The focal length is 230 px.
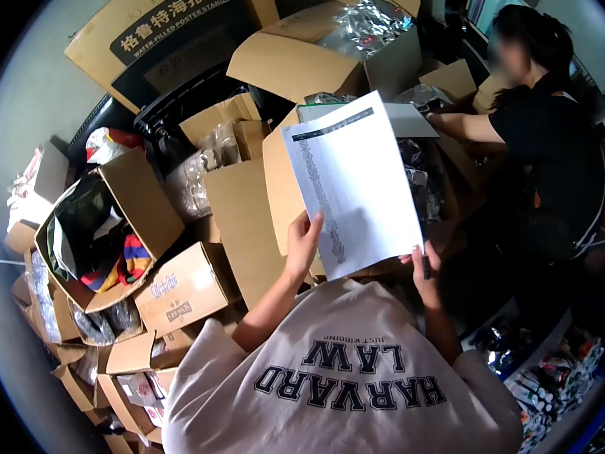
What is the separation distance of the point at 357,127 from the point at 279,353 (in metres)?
0.370

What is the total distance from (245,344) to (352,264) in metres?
0.233

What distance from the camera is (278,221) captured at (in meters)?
0.561

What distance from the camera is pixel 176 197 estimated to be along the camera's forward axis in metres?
0.767

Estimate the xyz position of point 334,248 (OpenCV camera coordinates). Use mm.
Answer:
(56, 37, 406)

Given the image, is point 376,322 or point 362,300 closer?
point 376,322

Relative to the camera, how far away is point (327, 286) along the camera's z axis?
413mm

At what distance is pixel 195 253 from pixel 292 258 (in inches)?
17.51

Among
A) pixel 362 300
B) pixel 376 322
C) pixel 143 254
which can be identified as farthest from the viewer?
pixel 143 254

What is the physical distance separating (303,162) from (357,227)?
0.157m

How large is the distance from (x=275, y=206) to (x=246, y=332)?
0.314m

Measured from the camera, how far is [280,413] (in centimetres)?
16.4

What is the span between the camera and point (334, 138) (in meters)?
0.408

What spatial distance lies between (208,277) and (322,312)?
0.447 m

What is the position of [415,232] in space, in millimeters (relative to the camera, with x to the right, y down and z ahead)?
(195, 9, 372)

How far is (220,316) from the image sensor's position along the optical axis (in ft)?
2.671

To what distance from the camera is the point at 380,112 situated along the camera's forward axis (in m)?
0.334

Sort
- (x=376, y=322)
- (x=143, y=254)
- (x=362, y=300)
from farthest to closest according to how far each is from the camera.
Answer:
(x=143, y=254), (x=362, y=300), (x=376, y=322)

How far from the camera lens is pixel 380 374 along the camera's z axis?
0.695 feet

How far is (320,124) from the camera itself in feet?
1.347

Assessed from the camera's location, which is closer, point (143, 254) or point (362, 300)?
point (362, 300)

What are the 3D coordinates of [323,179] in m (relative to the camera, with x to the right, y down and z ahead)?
(0.037, -0.087, 0.418)
